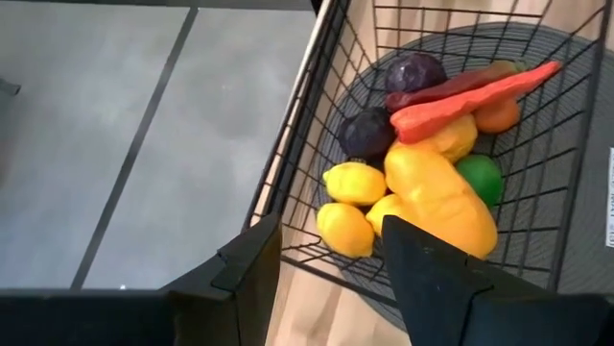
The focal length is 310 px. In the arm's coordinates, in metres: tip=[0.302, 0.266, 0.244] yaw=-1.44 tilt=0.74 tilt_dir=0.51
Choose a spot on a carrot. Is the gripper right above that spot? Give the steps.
Carrot: at (476, 94)
Going straight down, the gripper lands at: (395, 264)
Error right in the image ≈ 0.091 m
Error up in the image ≈ 0.143 m
Image right, in the arm's axes = (cos(yaw), sin(yaw)) = (cos(-1.44), sin(-1.44)) = (0.130, -0.991)
Image up, in the arm's axes = (-sin(yaw), cos(yaw)) = (0.991, 0.130)
Move = error right × image right + error up × image up = 0.091 × (0.130, -0.991) + 0.143 × (0.991, 0.130) = (0.154, -0.072) m
Goal = tip + move = (0.302, 0.266) + (0.154, -0.072) = (0.456, 0.194) m
Distance to move = √(0.154² + (-0.072)²) = 0.170 m
Lined up (within 0.02 m)? 0.170 ≥ 0.02, so no
